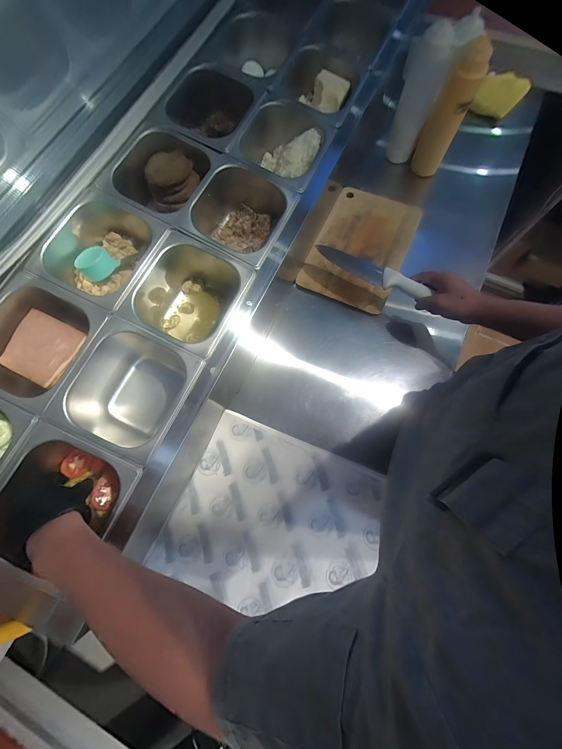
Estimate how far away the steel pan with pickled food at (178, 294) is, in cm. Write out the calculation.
Opposite edges: (206, 246), (157, 335)
Actual size ~ 17.8 cm
Size in the image = sqrt((206 - 157)**2 + (335 - 246)**2) = 102 px
Focal length ~ 290 px
Distance from the camera = focal length * actual size / size in the image = 290 * 17.8 / 102 = 50.6 cm
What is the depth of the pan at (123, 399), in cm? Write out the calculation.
Opposite edges: (160, 340), (100, 440)
Actual size ~ 18.9 cm
Size in the image = sqrt((160 - 100)**2 + (440 - 340)**2) = 117 px
Distance from the camera = focal length * actual size / size in the image = 290 * 18.9 / 117 = 46.8 cm
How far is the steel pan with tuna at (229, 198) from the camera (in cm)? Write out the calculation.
Opposite edges: (200, 186), (280, 232)
Actual size ~ 17.3 cm
Size in the image = sqrt((280 - 200)**2 + (232 - 186)**2) = 92 px
Distance from the camera = focal length * actual size / size in the image = 290 * 17.3 / 92 = 54.5 cm
